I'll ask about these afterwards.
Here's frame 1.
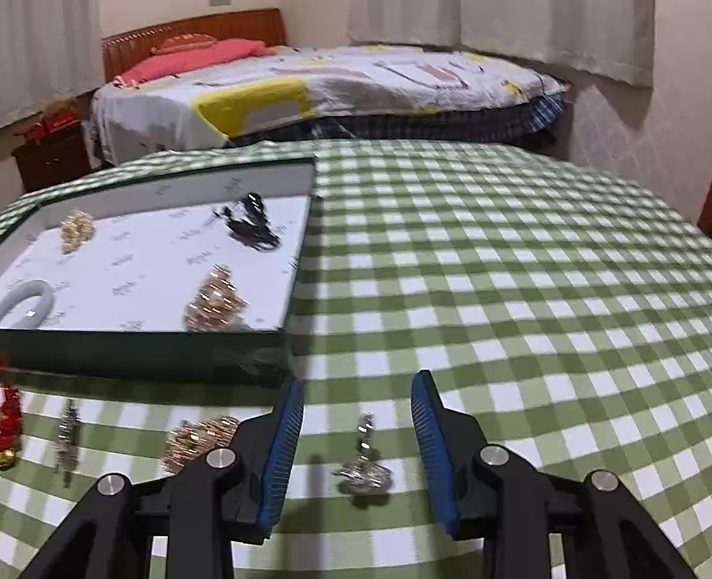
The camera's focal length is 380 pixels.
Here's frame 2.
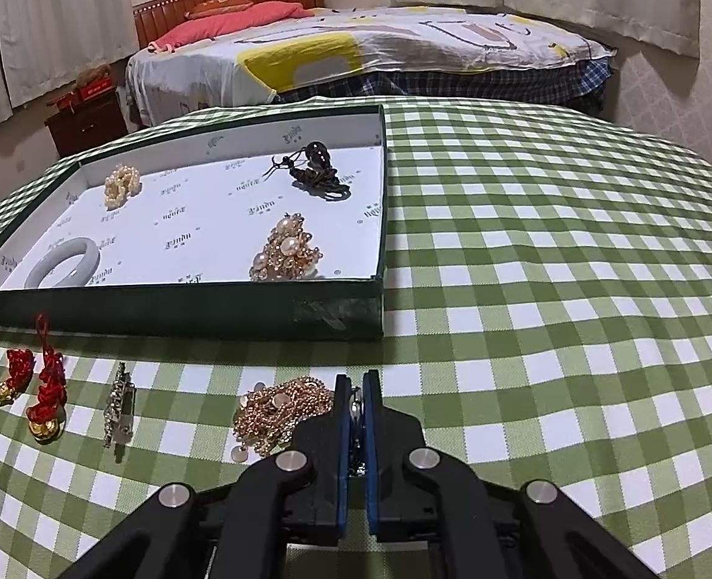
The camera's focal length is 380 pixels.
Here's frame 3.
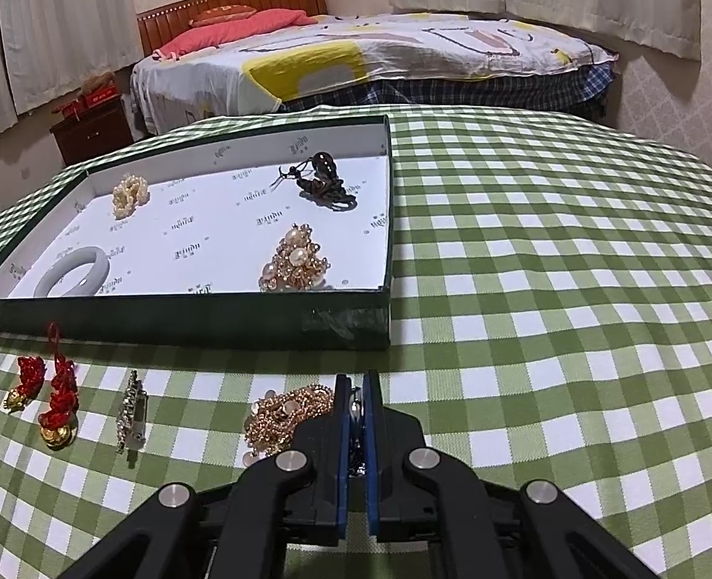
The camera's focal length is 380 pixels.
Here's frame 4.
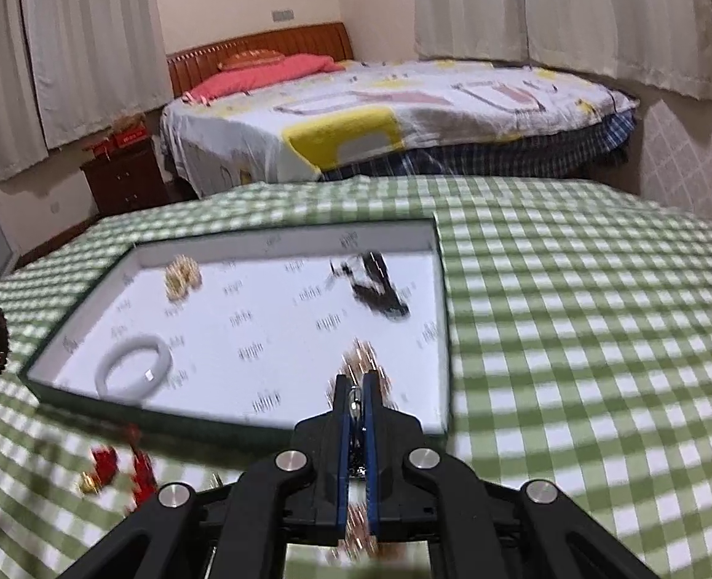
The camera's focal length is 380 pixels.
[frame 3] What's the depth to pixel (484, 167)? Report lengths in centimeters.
Roughly 28.2 cm.
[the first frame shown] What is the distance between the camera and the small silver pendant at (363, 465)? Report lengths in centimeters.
It's about 12.9 cm away.
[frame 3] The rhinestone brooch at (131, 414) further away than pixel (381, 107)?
No
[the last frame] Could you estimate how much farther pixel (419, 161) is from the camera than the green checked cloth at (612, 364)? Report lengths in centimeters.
48.1 cm more distance.
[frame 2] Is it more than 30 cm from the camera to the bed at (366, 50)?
Yes
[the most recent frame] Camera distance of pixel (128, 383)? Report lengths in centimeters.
About 24.5 cm from the camera.
